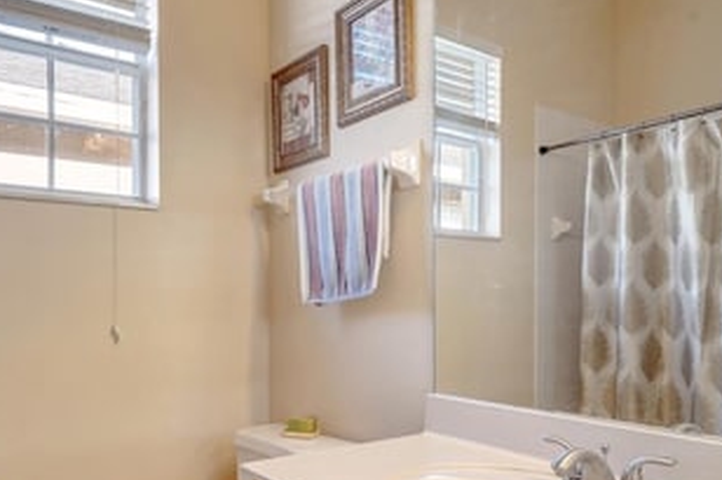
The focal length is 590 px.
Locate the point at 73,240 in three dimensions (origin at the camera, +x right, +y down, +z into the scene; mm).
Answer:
(-889, 4, 1728)

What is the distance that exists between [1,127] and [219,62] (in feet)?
2.50

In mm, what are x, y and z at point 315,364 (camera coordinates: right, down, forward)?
(-160, 417, 1898)

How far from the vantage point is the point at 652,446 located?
1.08m

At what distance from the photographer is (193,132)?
6.62 feet

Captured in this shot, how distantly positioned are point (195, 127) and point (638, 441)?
1.62 m

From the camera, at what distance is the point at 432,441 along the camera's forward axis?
4.55 ft

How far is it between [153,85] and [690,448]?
1807 mm

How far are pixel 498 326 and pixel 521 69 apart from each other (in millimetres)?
601

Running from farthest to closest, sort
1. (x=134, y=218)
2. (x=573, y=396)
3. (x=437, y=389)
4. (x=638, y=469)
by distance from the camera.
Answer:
(x=134, y=218) → (x=437, y=389) → (x=573, y=396) → (x=638, y=469)

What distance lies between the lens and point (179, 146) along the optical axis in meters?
1.98

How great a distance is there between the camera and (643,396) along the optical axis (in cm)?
114

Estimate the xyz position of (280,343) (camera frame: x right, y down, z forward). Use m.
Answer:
(-0.30, 0.38, 2.06)

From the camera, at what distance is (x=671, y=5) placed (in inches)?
47.3

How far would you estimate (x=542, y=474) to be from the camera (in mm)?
1144

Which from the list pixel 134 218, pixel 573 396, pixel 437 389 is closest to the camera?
pixel 573 396

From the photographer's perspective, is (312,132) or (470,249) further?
(312,132)

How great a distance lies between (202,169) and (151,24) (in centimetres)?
51

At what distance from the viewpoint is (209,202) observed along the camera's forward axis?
203 centimetres

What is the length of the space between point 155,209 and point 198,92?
1.48ft

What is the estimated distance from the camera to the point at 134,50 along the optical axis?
6.49 ft

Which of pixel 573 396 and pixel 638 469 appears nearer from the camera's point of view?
pixel 638 469

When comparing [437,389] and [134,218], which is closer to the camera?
[437,389]
